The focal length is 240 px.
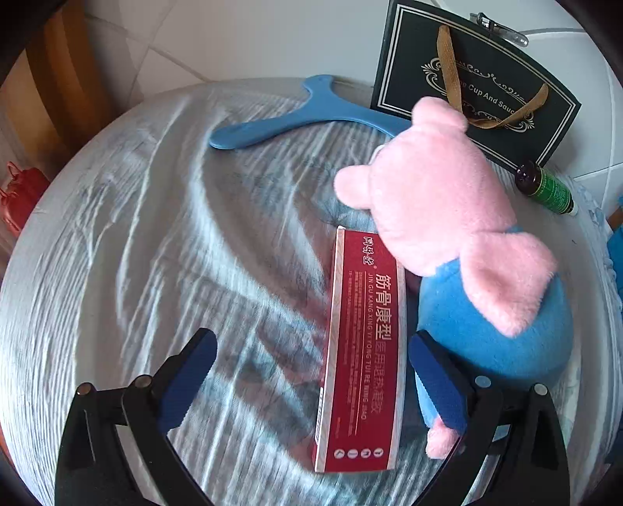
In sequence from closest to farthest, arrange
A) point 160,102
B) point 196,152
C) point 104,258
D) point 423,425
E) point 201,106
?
point 423,425 → point 104,258 → point 196,152 → point 201,106 → point 160,102

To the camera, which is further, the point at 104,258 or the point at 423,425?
the point at 104,258

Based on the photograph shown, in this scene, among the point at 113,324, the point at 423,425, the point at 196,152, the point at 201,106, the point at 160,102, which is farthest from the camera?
the point at 160,102

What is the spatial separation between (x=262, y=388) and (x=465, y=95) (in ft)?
1.168

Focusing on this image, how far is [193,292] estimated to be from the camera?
149mm

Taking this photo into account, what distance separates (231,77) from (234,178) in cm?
31.8

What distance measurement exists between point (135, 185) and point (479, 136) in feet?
1.390

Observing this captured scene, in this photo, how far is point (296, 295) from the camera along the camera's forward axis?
0.151 metres

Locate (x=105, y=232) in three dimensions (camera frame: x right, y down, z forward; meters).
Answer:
(-0.202, -0.031, 0.171)

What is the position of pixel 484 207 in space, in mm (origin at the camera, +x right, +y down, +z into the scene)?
(77, -24, 83)

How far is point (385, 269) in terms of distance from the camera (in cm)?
14.0

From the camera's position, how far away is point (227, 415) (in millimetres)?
114

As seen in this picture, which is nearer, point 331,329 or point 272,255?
point 331,329

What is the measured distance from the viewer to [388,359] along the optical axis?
0.113m

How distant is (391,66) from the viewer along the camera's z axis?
0.670ft

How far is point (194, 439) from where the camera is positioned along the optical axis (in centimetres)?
10.4

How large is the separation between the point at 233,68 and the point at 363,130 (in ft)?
0.983

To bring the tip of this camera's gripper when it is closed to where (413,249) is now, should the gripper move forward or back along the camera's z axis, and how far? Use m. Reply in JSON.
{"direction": "back", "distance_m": 0.025}

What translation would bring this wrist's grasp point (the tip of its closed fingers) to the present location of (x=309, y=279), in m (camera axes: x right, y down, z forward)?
(0.000, -0.024, 0.025)

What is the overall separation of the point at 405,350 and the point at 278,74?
453 millimetres

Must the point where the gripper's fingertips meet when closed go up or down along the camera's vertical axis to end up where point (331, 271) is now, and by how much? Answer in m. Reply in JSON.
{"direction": "up", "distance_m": 0.029}

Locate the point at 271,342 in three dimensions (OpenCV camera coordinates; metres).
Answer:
(-0.023, 0.047, 0.137)

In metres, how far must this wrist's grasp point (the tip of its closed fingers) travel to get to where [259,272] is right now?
0.051

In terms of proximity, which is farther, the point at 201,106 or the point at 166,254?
the point at 201,106

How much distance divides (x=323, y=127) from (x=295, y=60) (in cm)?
20.7

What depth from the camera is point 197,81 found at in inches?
13.23

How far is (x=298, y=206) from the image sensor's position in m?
0.182
